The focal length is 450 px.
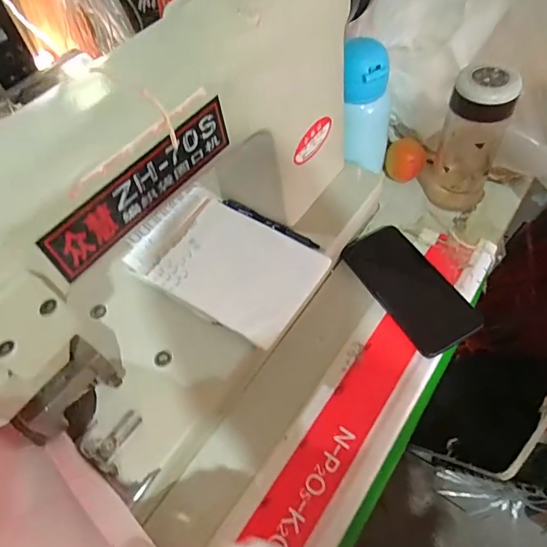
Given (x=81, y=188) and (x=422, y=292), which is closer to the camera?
(x=81, y=188)

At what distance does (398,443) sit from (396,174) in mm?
344

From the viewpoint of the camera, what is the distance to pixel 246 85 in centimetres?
36.2

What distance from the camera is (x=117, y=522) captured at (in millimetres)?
354

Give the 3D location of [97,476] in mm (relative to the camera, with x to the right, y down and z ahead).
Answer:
(-150, 174, 382)

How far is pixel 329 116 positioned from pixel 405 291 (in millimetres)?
241

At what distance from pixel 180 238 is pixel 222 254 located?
0.058 m

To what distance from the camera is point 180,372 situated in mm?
431

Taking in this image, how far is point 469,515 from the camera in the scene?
96.0 centimetres

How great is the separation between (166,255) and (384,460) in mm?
312

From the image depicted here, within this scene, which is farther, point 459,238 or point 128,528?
point 459,238

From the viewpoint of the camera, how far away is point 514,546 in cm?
92.6

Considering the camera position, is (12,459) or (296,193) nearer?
(12,459)

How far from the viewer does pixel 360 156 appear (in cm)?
57.4

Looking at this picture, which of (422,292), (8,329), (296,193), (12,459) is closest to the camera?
(8,329)

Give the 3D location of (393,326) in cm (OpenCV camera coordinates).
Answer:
(13.2, 5.8, 49.1)

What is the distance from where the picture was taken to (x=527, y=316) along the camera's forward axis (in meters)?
1.003

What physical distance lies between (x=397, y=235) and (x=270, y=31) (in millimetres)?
291

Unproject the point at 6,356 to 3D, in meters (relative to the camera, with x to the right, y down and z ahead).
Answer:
(-0.162, 0.051, 0.270)

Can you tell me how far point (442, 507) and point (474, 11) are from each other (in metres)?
0.941

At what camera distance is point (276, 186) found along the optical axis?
0.468 metres

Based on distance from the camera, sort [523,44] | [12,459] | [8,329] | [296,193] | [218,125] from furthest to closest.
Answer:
[523,44]
[296,193]
[12,459]
[218,125]
[8,329]

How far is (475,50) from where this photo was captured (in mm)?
624
